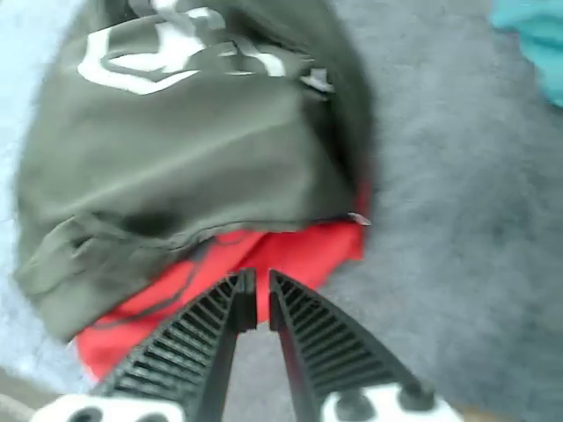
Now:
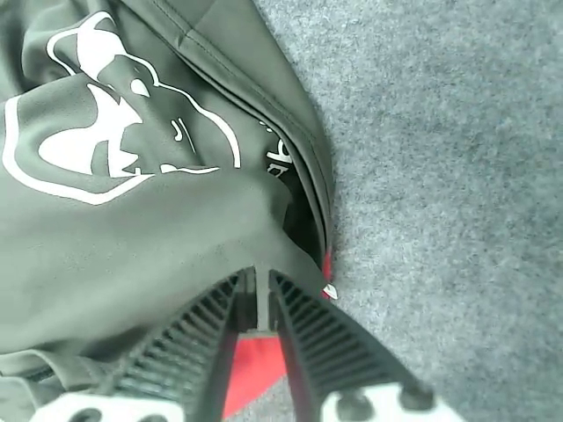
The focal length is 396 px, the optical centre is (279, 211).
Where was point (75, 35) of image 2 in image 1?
out of view
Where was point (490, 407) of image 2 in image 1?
[546, 377]
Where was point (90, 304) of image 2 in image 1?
[130, 182]
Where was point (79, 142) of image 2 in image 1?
[141, 60]
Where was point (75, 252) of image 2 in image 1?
[124, 137]
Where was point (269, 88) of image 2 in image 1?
[312, 33]
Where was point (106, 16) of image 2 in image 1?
out of view
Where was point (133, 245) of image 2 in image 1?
[173, 134]
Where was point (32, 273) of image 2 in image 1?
[86, 153]
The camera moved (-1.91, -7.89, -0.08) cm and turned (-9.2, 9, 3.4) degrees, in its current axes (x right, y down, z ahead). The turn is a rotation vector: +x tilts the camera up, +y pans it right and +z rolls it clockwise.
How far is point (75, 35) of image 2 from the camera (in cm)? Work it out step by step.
Match in image 1: out of view, so can't triangulate
Depth by eye ≈ 18.9 cm
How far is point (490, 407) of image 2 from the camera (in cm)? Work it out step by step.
Match in image 1: (546, 377)
Lens distortion: small
Without the rotation = (546, 377) rotated by (9.2, -9, -3.4) degrees = (460, 284)
Disparity in y = 284 − 407 = -123 px
Pixels from centre = 284 − 211 = 73 px
Depth = (focal length × move down − pixels from centre × move ahead) ÷ disparity = (396 × (-7.89) − 73 × (-0.08)) ÷ (-123) = (-3124.44 − (-5.84)) ÷ (-123) = -3118.6 ÷ (-123) = 25.4 cm
